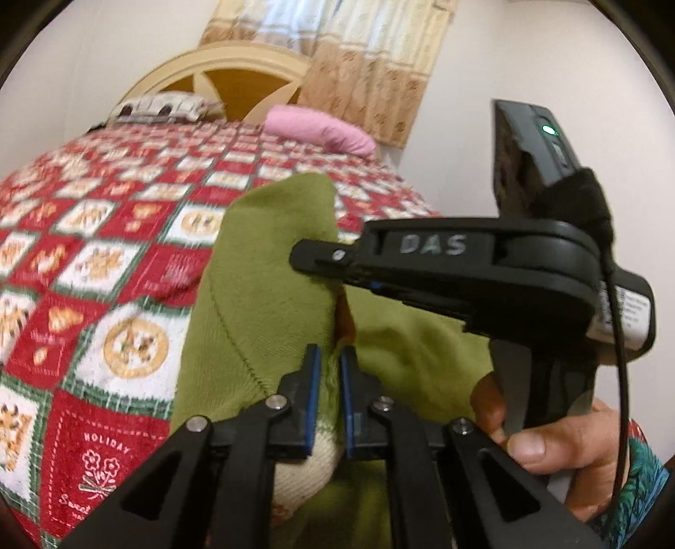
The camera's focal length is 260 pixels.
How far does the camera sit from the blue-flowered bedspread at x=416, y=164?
Blue-flowered bedspread not found.

Between the point at x=257, y=243 and the point at x=472, y=355, how much farther out is the latter?
About 2.1 inches.

How far back from the lens is the point at x=316, y=226?
About 5.9 inches.

Locate the olive-green knitted sweater with one point.
x=270, y=296

